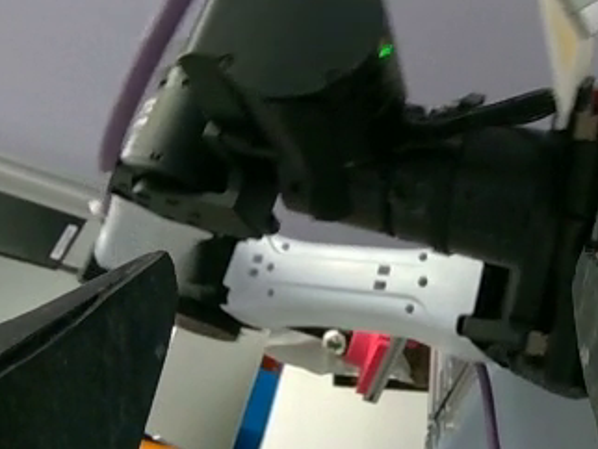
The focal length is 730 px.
**Question:** What's the additional depth of the point at (x=478, y=331) compared with the point at (x=595, y=323) in cm? Roughly is fine. Just the number.
**Answer:** 28

**Question:** Distance from camera: which is greater, the point at (x=559, y=23) or the point at (x=231, y=295)?
**Answer:** point at (x=231, y=295)

**Question:** What's the camera depth reading for the point at (x=366, y=65) in cm? Roughly is fine. Just the number.
**Answer:** 22

**Question:** In this image, which is closer: the point at (x=168, y=130) or the point at (x=225, y=8)?
**Answer:** point at (x=225, y=8)

